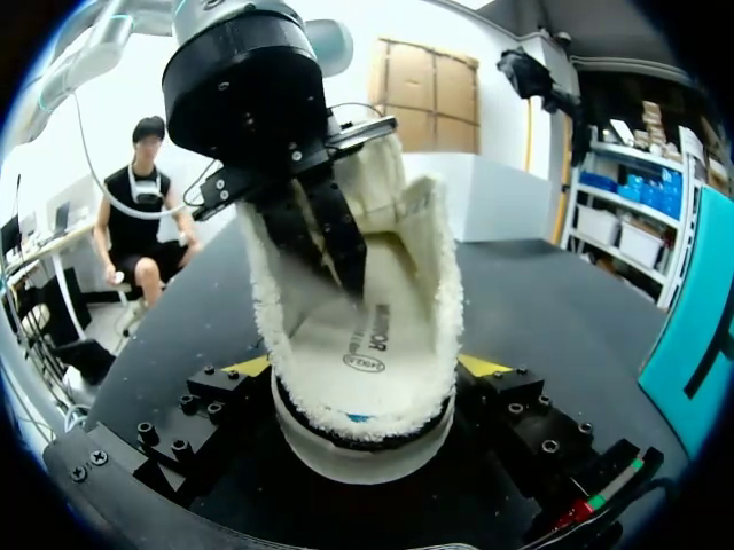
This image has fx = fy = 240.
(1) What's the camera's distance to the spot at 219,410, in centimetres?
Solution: 5.5
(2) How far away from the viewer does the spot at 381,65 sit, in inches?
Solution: 43.3
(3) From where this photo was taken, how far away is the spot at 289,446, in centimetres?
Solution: 7.7
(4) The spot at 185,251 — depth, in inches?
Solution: 42.4
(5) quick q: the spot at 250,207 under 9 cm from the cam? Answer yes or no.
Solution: no
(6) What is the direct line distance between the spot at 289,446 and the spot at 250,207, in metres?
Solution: 0.120
